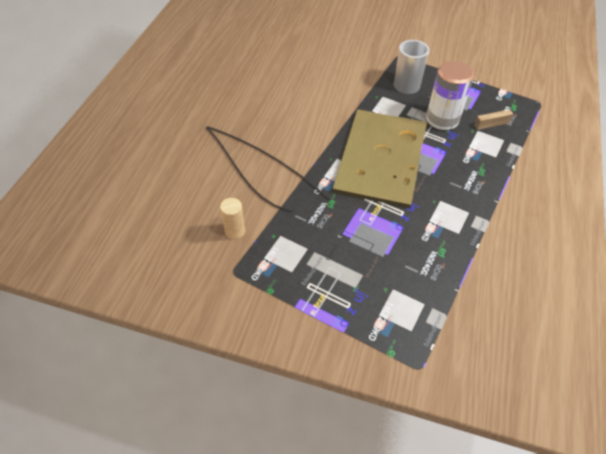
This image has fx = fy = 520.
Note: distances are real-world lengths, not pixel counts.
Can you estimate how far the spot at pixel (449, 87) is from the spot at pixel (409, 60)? ~5.0 inches
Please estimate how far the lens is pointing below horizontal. ~54 deg
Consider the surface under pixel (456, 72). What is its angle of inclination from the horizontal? ~0 deg
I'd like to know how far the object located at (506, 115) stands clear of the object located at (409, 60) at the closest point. ~5.7 inches
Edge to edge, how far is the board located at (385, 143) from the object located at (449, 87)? ~0.3 inches
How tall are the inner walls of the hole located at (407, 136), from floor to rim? ~0.3 inches
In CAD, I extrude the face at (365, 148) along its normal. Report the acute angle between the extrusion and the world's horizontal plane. ~90 deg
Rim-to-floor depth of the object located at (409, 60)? ~3.5 inches
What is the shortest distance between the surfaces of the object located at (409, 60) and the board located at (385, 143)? ~3.5 inches
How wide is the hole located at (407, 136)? ~1.4 inches
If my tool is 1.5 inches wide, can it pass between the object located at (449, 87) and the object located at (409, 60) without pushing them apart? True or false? true
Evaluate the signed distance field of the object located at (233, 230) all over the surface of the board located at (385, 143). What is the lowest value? ~6.8 inches
